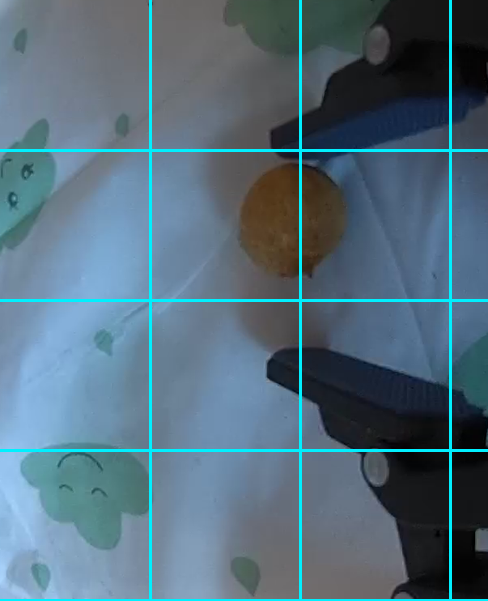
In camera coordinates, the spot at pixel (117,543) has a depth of 16 cm.
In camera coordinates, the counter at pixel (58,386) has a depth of 17 cm.
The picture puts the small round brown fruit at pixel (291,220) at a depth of 11 cm.
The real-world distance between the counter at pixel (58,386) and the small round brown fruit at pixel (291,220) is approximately 11 cm.
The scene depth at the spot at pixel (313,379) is 10 cm.
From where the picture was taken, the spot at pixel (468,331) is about 11 cm away.
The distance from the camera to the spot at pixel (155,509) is 15 cm.
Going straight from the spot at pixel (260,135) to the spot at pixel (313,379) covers 7 cm.
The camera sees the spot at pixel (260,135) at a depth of 13 cm.
